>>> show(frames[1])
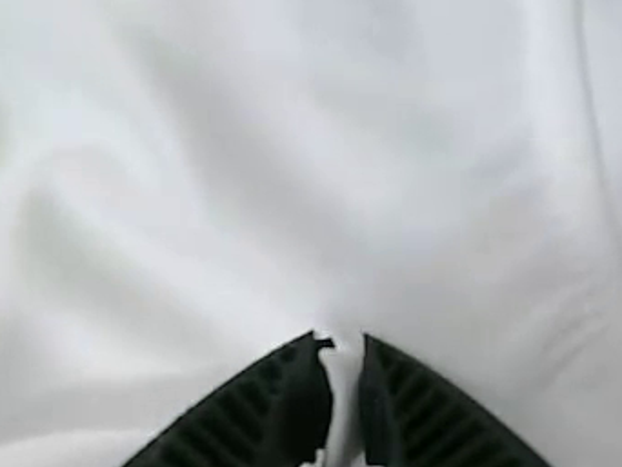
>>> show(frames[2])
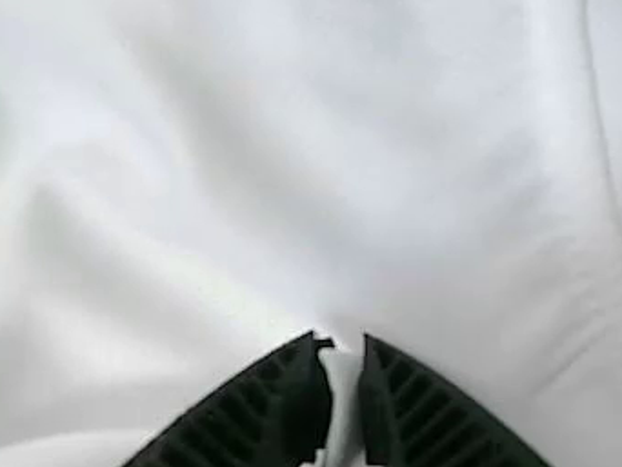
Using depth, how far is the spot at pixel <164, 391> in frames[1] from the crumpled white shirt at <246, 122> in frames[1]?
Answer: I'd say 5.3 cm.
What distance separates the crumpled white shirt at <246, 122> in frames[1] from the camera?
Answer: 15.6 cm or so.
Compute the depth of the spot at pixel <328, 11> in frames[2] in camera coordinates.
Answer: It's about 15.6 cm away.
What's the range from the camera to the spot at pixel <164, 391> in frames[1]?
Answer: The spot at pixel <164, 391> in frames[1] sits about 15.6 cm away.
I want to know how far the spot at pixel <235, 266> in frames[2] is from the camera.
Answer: Roughly 15.4 cm from the viewpoint.
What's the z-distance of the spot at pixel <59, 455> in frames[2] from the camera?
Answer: The spot at pixel <59, 455> in frames[2] sits about 15.7 cm away.
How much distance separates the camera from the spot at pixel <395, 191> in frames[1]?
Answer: About 15.2 cm.
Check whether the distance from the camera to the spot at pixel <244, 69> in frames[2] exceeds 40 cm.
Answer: no
